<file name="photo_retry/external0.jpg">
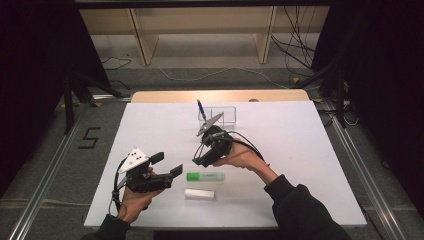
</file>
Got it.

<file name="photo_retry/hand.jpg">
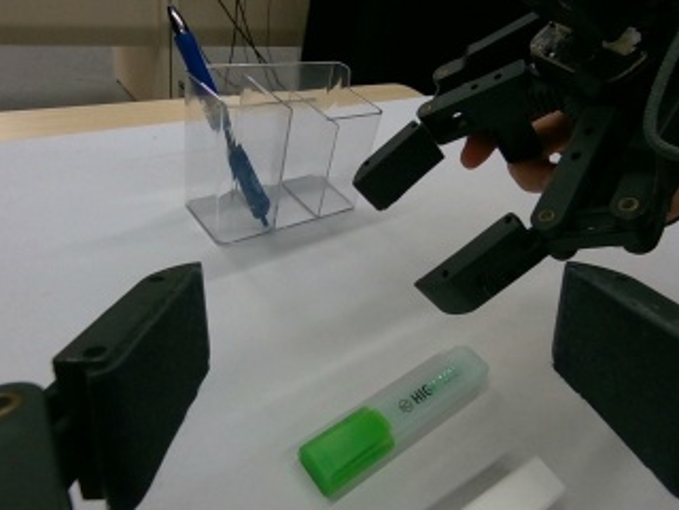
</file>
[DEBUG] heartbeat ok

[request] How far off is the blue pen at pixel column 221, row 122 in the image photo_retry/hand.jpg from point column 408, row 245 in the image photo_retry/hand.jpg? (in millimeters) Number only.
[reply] 171
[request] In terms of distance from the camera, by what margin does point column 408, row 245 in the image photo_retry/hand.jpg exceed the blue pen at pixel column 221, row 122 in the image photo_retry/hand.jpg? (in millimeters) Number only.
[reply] 95
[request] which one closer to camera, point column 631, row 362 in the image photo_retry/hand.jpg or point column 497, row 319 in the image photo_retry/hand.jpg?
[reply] point column 631, row 362 in the image photo_retry/hand.jpg
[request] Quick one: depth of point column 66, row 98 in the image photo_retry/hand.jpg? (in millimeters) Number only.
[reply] 1910
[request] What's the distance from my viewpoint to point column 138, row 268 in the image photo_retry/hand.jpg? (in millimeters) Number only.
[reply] 288
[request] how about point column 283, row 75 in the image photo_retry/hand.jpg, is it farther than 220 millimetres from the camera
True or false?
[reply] true
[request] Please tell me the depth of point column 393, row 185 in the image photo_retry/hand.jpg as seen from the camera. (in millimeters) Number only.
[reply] 219
